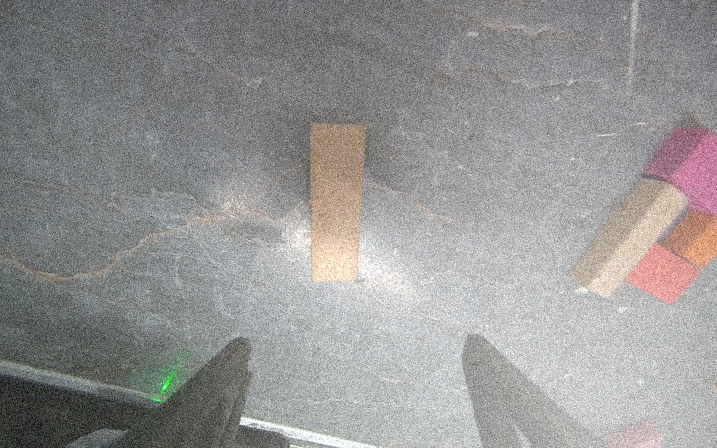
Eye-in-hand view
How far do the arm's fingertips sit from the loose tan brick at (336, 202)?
0.062 meters.
